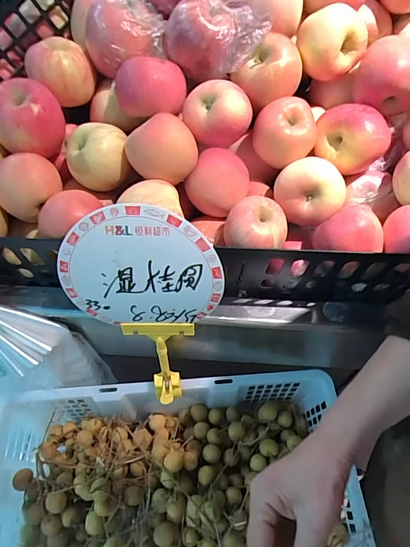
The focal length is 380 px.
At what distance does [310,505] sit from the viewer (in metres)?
0.303

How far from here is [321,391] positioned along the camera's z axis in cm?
56.0

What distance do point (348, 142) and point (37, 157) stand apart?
0.335 m

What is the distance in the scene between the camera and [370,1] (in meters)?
0.462

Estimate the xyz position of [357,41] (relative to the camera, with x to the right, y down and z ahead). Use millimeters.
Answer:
(168, -256, 421)

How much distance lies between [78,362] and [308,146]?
417 mm

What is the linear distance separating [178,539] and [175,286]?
1.181 ft

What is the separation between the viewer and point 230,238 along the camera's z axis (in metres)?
0.398

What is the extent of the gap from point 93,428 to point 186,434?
14.2 cm

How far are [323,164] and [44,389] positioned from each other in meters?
0.472

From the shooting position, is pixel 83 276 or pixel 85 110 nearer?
pixel 83 276

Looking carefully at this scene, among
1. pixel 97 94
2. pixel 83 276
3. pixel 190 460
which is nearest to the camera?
pixel 83 276

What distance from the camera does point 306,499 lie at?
1.002 ft

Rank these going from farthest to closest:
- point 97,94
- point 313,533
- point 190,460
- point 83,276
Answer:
point 190,460 → point 97,94 → point 83,276 → point 313,533

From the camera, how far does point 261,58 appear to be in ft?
1.397

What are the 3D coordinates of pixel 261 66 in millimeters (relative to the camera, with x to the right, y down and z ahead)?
(63, -229, 420)

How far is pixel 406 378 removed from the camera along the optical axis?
32.2 cm

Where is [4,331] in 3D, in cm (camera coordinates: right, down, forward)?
(-24.0, 7.0, 45.0)

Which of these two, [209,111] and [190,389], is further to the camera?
[190,389]

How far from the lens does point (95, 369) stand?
1.886ft

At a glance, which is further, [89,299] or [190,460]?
[190,460]

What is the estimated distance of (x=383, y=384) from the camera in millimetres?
323

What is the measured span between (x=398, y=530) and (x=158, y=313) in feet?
1.398
